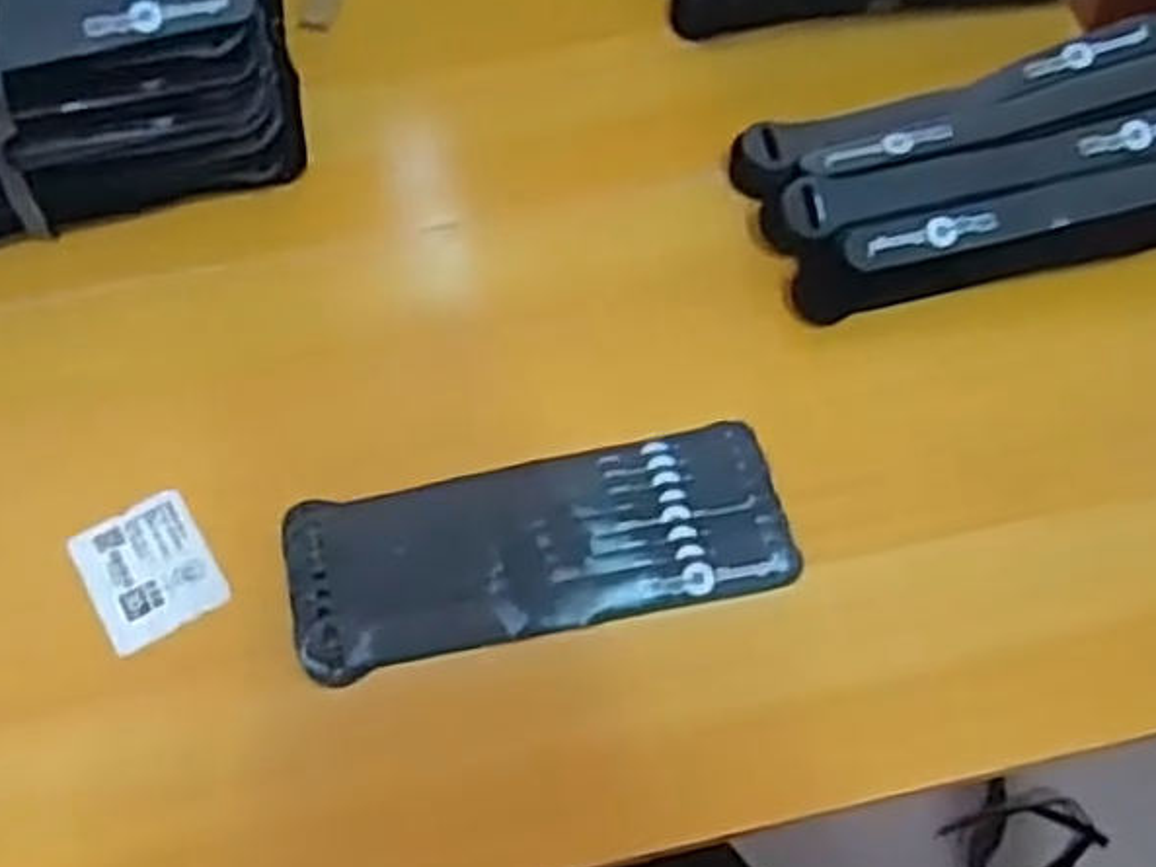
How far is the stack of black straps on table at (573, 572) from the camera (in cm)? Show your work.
Opposite edges: (287, 601), (777, 490)
Real size ≈ 20.3 cm
Size in the image = √((777 - 287)² + (601 - 490)²) = 502 px
Focal length ≈ 1250 px
Distance from the camera = focal length · real size / size in the image = 1250 · 20.3 / 502 = 50.5 cm
